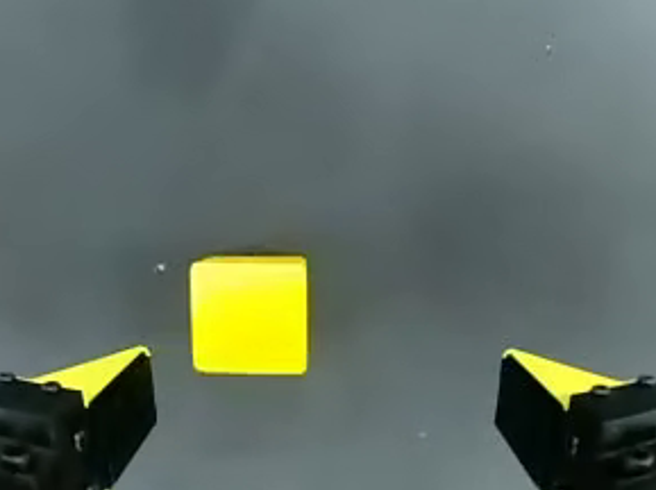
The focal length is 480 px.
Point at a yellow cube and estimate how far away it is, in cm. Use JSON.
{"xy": [248, 298], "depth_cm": 12.2}
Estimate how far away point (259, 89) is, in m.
0.157
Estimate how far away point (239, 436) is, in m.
0.146
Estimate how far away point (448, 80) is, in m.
0.159
